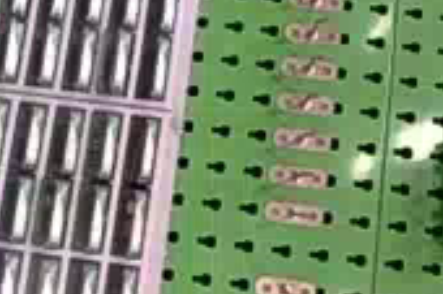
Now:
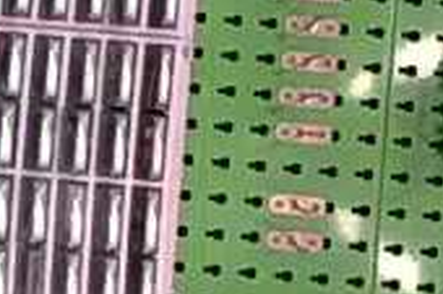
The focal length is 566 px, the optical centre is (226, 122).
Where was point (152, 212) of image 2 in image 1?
[128, 292]
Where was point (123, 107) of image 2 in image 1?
[105, 180]
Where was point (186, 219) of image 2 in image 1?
out of view
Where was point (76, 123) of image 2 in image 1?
[55, 194]
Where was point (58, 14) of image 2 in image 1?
[44, 81]
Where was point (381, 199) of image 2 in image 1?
[375, 286]
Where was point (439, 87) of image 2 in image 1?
[435, 170]
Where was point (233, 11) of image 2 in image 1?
[225, 86]
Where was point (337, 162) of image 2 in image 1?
[328, 245]
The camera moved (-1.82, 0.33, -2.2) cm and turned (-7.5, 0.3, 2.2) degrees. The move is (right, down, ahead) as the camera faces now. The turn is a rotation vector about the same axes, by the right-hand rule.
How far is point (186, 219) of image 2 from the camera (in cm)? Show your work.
In image 1: out of view, so can't triangulate
Estimated depth: about 78.2 cm
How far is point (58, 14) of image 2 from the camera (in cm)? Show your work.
In image 1: (44, 81)
Lens distortion: small
With the camera's turn undone = (44, 81) rotated by (7.5, -0.3, -2.2) degrees = (35, 13)
Disparity in x = 35 - 58 = -23 px
Pixels from centre = 35 - 226 = -191 px
Depth = (focal length * move right - pixels from centre * move ahead) / disparity = (566 * (-1.82) - (-191) * (-2.2)) / (-23) = (-1030.12 - 420.2) / (-23) = -1450.32 / (-23) = 63.1 cm
